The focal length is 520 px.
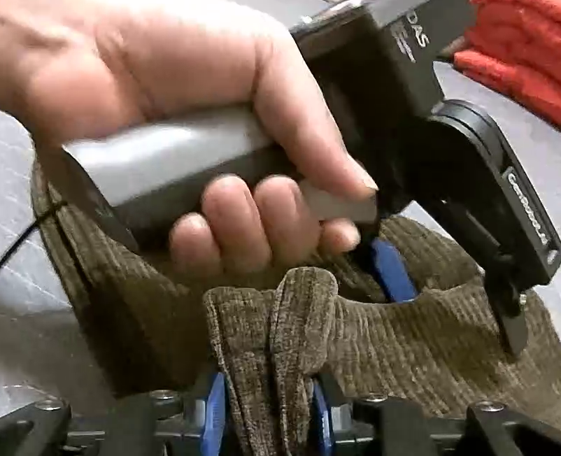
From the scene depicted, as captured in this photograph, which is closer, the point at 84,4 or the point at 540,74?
the point at 84,4

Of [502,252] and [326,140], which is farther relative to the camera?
[502,252]

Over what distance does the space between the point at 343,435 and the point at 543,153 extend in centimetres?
79.5

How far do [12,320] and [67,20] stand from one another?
0.598 feet

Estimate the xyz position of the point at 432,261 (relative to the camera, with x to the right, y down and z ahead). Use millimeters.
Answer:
(104, 22, 350)

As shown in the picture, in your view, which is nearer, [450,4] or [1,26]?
[1,26]

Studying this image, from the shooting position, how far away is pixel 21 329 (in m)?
0.265

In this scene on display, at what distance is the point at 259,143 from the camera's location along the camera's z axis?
188mm

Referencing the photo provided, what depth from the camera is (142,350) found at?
0.247 m

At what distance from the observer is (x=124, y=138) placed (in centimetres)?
17.1

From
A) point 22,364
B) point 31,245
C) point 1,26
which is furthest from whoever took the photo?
point 31,245

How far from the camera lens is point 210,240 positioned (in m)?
0.179

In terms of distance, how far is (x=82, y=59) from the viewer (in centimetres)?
16.3

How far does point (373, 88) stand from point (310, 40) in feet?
0.109

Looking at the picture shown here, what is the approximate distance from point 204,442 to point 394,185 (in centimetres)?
17.0

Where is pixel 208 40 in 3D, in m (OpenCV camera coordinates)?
(-0.024, -0.064, 0.170)

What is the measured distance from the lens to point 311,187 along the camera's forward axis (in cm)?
19.5

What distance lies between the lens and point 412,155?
0.225 metres

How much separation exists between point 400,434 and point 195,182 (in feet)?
0.381

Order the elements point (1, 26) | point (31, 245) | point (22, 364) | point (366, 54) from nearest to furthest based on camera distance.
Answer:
point (1, 26) < point (366, 54) < point (22, 364) < point (31, 245)

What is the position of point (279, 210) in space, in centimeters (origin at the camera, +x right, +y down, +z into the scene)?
(0.0, -0.6, 18.7)

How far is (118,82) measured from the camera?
170mm

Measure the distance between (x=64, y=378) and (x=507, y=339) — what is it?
0.751ft
